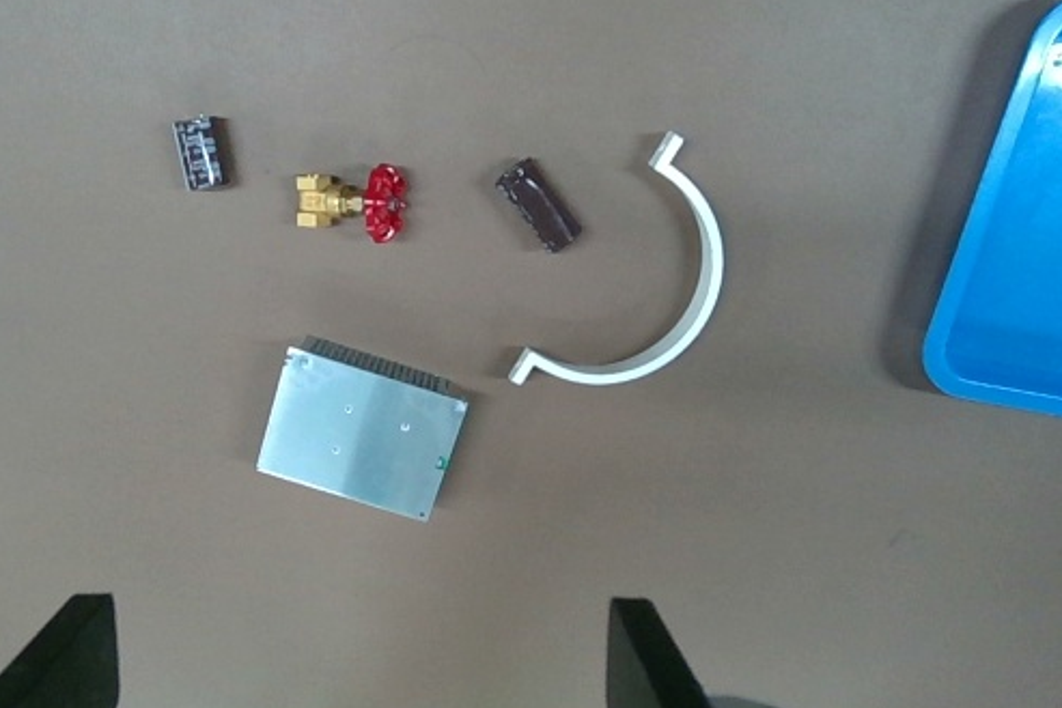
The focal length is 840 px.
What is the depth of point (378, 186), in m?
0.543
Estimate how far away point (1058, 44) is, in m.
0.527
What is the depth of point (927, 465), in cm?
61.0
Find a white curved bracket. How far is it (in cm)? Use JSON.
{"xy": [668, 349], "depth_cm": 57.9}
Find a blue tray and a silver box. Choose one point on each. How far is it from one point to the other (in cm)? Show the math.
Blue tray: pixel (1013, 330), depth ≈ 57.9 cm
Silver box: pixel (360, 425), depth ≈ 58.8 cm
Offset across the image ≈ 46.2 cm
Depth offset = 58.8 − 57.9 = 0.9 cm
Total distance = √(offset across the image² + depth offset²) = √(46.2² + 0.9²) = 46.2 cm
